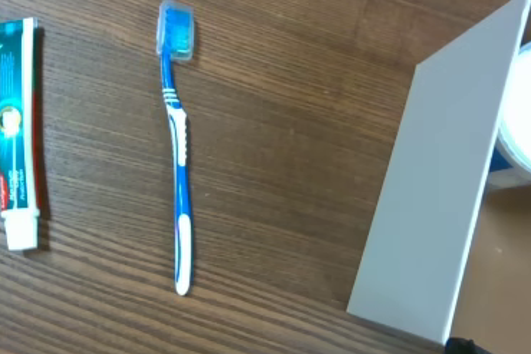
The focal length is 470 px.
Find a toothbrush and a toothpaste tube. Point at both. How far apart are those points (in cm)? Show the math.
Toothbrush: at (177, 15), depth ≈ 30.3 cm
Toothpaste tube: at (10, 36), depth ≈ 28.9 cm
Difference in the image plane ≈ 10.4 cm
Depth difference = 30.3 - 28.9 = 1.4 cm
Total distance = sqrt(difference in the image plane^2 + depth difference^2) = sqrt(10.4^2 + 1.4^2) = 10.5 cm
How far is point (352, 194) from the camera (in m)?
0.313
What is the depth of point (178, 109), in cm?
29.5
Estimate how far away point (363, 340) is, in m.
0.303
